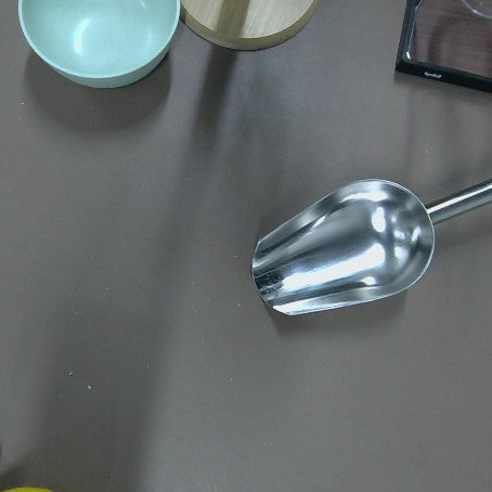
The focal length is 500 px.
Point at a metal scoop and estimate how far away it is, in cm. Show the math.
Position in the image: (357, 247)
Opposite edges: (385, 181), (407, 287)
Apparent size = √((407 - 385)² + (287 - 181)²) = 108 px
Real size ≈ 8.8 cm
Distance from the camera = focal length × real size / apparent size = 500 × 8.8 / 108 = 40.7 cm
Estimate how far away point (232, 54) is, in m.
0.477
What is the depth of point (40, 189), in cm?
44.8
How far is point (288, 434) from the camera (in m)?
0.418
